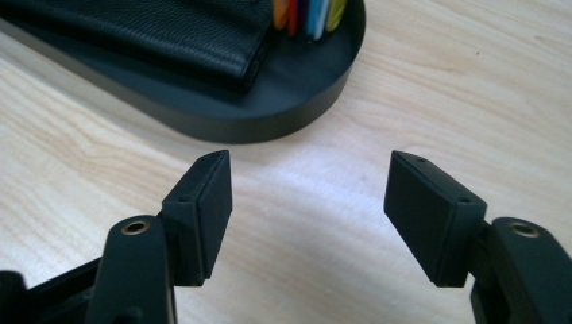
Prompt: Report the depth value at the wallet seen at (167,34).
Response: 172 millimeters

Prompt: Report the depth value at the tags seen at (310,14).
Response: 183 millimeters

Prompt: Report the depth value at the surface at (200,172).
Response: 86 millimeters

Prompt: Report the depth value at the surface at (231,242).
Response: 149 millimeters

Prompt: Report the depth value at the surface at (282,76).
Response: 187 millimeters

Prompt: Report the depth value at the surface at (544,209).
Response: 164 millimeters

